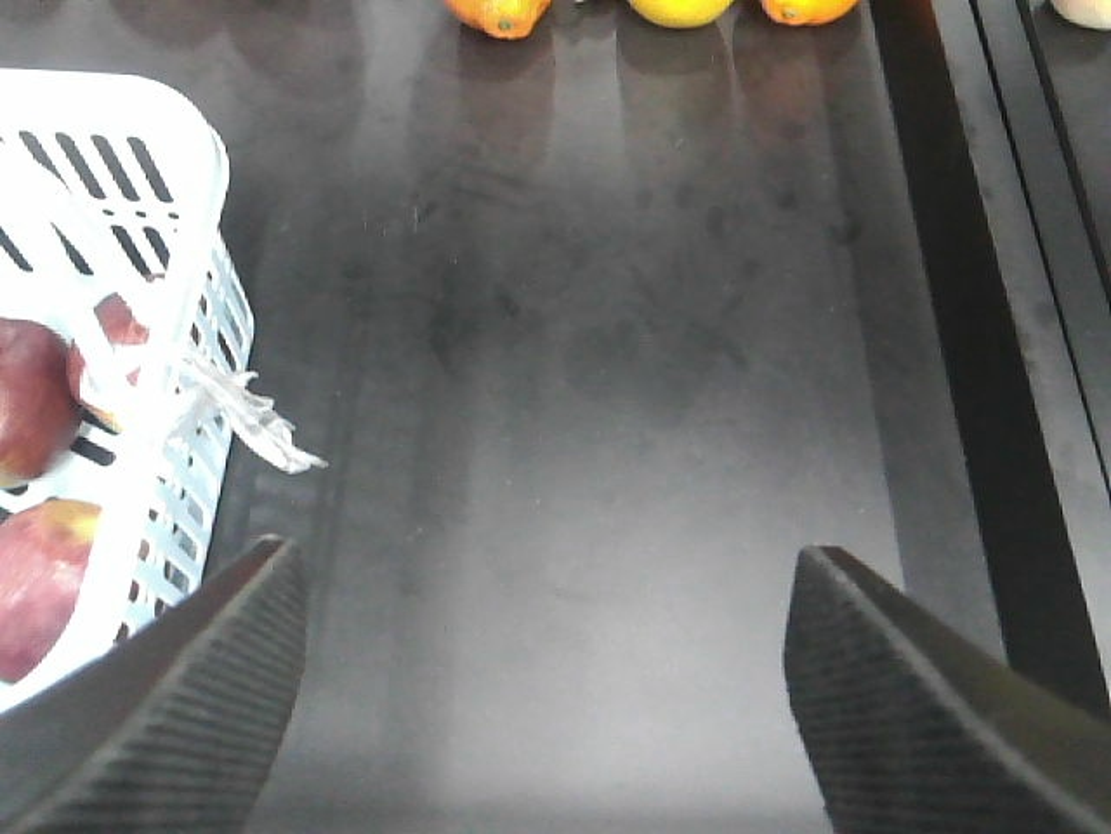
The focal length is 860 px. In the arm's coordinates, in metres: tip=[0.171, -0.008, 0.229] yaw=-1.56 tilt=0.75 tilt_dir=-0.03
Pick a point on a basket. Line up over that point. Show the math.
Basket: at (148, 204)
Going straight down, the gripper lands at: (511, 692)
Offset right in the picture ~ -0.190 m
Offset up in the picture ~ 0.227 m
Picture right, in the arm's axes = (cos(yaw), sin(yaw)) = (cos(-1.56), sin(-1.56)) = (0.011, -1.000)
Picture up, in the arm's axes = (-sin(yaw), cos(yaw)) = (1.000, 0.011)
Move = offset right * picture right + offset up * picture up = -0.190 * (0.011, -1.000) + 0.227 * (1.000, 0.011) = (0.225, 0.192) m
Goal = tip + move = (0.171, -0.008) + (0.225, 0.192) = (0.396, 0.184) m
Distance to move = sqrt(0.225**2 + 0.192**2) = 0.296 m
Lined up to begin with (within 0.02 m)? 0.296 >= 0.02, so no
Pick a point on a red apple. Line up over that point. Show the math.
Red apple: at (40, 416)
Going straight down, the gripper lands at: (511, 692)
Offset right in the picture ~ -0.231 m
Offset up in the picture ~ 0.122 m
Picture right, in the arm's axes = (cos(yaw), sin(yaw)) = (cos(-1.56), sin(-1.56)) = (0.011, -1.000)
Picture up, in the arm's axes = (-sin(yaw), cos(yaw)) = (1.000, 0.011)
Move = offset right * picture right + offset up * picture up = -0.231 * (0.011, -1.000) + 0.122 * (1.000, 0.011) = (0.119, 0.232) m
Goal = tip + move = (0.171, -0.008) + (0.119, 0.232) = (0.290, 0.224) m
Distance to move = sqrt(0.119**2 + 0.232**2) = 0.261 m
Lined up to begin with (within 0.02 m)? 0.261 >= 0.02, so no
